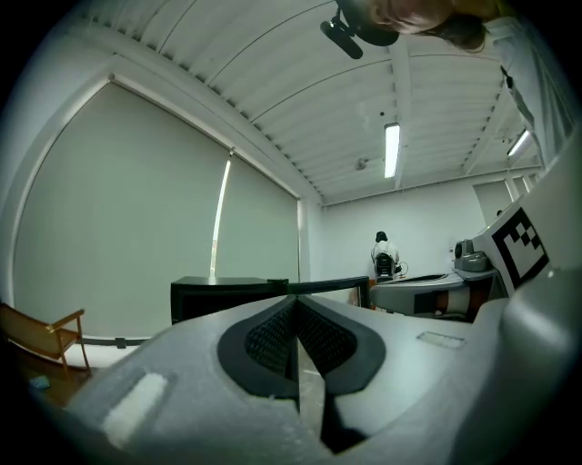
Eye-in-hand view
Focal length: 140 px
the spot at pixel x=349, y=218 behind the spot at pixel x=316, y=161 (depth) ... 3.5 ft
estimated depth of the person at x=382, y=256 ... 7.0 ft
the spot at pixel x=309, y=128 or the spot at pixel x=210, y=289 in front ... the spot at pixel x=210, y=289
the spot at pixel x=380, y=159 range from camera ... 7.1 ft
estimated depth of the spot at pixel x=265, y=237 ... 6.6 ft
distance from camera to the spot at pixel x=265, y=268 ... 6.3 ft
